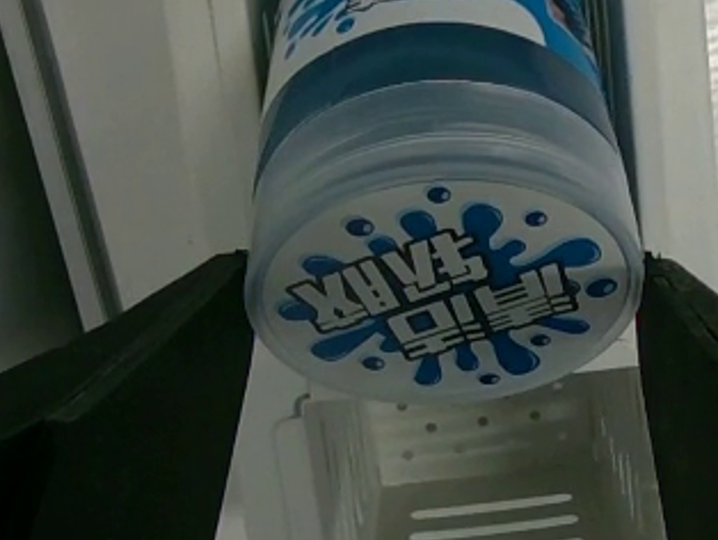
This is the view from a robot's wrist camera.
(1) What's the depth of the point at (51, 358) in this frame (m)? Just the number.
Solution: 0.106
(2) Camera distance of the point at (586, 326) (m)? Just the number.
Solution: 0.140
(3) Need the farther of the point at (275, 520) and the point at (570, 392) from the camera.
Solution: point at (570, 392)
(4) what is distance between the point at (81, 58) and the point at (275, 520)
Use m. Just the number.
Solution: 0.182
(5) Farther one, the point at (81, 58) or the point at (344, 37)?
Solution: point at (81, 58)
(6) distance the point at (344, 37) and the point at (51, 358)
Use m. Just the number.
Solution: 0.069
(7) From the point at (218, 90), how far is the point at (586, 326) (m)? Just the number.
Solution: 0.087
